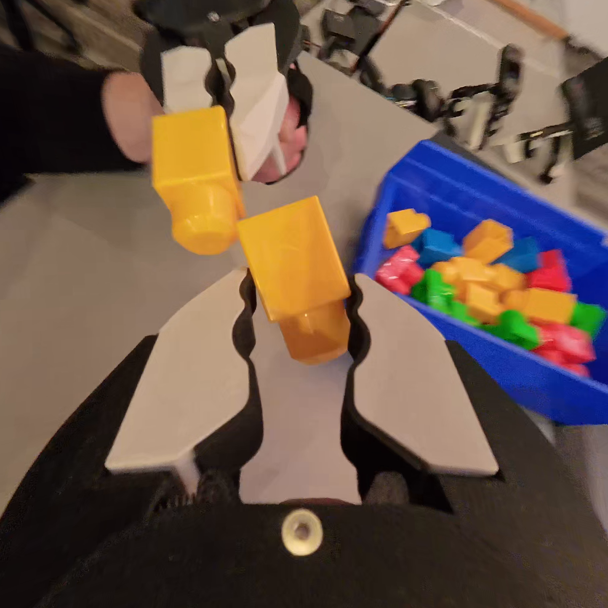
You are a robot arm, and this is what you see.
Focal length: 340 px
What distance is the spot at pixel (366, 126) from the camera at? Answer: 52.0 cm.
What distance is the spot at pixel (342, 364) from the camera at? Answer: 33.0 cm.
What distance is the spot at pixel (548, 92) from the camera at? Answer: 105.3 cm.
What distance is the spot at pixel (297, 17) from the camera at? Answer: 17.3 cm.
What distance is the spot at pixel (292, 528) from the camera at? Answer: 5.3 cm.
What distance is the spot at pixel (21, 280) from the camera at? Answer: 27.6 cm.
